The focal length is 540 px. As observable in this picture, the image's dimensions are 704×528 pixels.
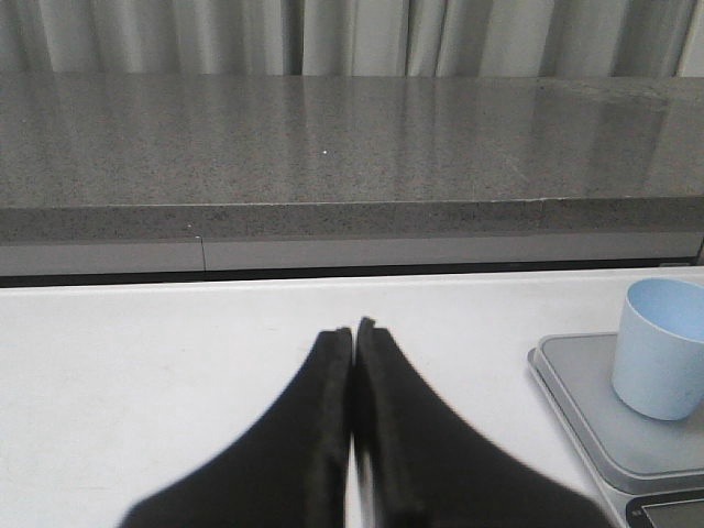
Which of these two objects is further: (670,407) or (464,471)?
(670,407)

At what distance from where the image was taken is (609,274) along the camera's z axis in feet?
2.102

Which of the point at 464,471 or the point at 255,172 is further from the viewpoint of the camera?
the point at 255,172

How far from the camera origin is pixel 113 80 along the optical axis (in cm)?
101.6

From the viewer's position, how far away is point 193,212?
1.840 feet

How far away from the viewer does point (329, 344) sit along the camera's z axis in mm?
115

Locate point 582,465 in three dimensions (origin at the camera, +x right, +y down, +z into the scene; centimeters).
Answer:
(16.9, 16.7, 40.1)

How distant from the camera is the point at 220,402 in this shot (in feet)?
1.473

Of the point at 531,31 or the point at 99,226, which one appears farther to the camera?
the point at 531,31

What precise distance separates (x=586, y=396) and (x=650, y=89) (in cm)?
86.9

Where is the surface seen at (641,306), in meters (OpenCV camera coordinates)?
(0.213, 0.049, 0.402)

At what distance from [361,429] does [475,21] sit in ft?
3.790

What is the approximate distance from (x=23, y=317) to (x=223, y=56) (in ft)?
2.330

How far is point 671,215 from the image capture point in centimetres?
61.1

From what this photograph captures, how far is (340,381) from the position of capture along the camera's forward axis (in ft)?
0.320

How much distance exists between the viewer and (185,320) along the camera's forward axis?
542 mm

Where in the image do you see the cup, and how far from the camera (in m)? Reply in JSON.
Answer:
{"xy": [663, 345], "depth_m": 0.359}

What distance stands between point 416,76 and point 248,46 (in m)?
0.350
